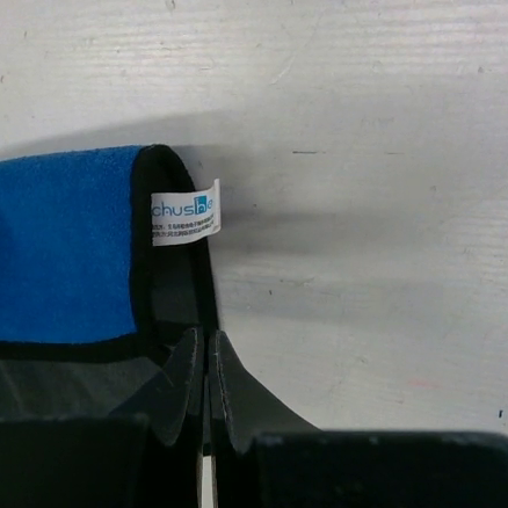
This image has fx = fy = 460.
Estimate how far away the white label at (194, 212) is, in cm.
18.7
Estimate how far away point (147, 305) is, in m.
0.17
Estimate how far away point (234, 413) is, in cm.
8.0
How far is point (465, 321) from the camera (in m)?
0.19
